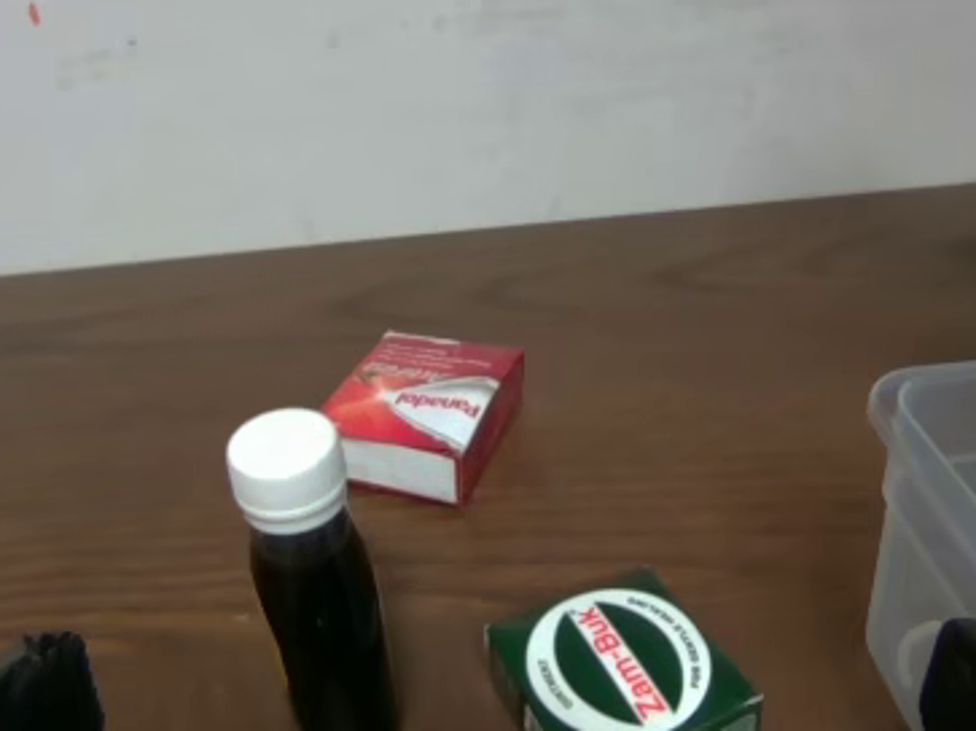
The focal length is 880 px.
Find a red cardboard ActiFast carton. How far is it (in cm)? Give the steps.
Position in the image: (431, 396)
Endpoints: (332, 395), (503, 429)
Size in the image = sqrt((503 - 332)^2 + (429 - 395)^2) = 174 px
Actual size: about 7.7 cm
Depth = focal length * actual size / size in the image = 880 * 7.7 / 174 = 38.9 cm
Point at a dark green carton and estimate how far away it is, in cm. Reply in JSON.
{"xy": [633, 705], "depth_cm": 25.0}
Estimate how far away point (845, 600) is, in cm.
31.3
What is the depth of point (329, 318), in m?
0.520
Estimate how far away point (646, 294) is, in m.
0.521
